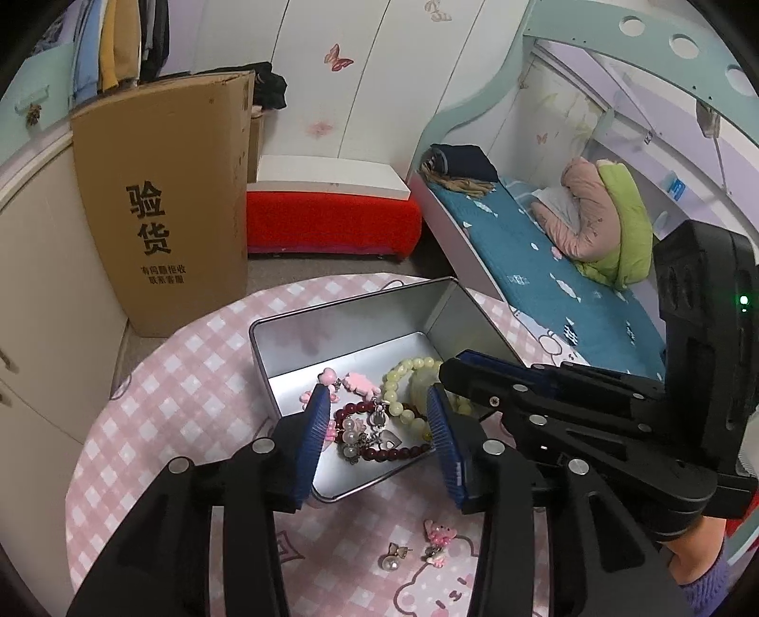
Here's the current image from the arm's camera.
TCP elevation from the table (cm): 7
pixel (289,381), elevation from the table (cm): 0
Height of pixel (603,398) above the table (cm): 11
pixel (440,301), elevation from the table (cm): 5
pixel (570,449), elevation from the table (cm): 12
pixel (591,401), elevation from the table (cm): 10
